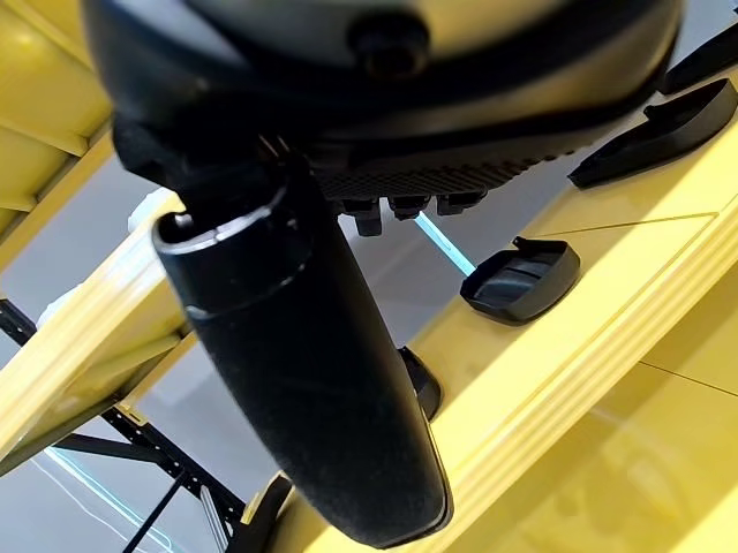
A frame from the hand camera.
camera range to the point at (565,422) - 14.3in.
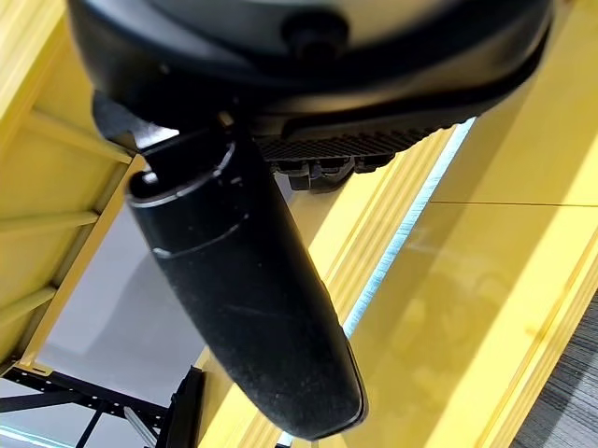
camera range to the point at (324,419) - 3.3in.
